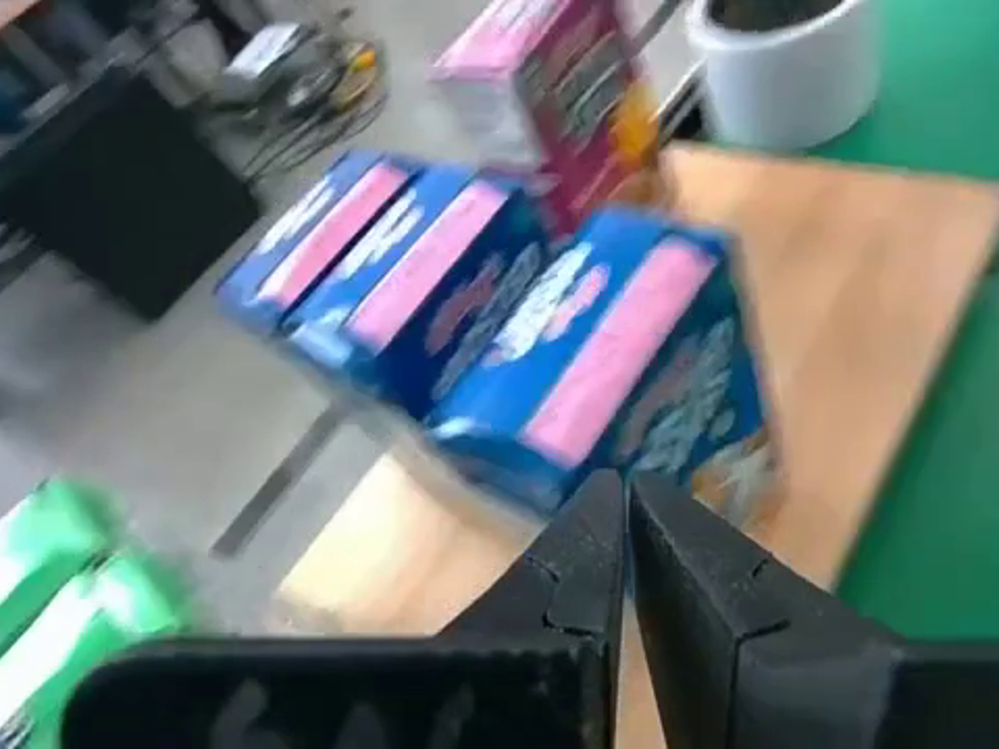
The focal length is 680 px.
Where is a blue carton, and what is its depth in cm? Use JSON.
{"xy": [398, 321], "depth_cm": 16.9}
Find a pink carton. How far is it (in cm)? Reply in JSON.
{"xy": [538, 75], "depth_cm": 24.1}
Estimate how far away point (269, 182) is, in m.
2.485
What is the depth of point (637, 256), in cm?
14.6
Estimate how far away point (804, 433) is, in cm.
24.5
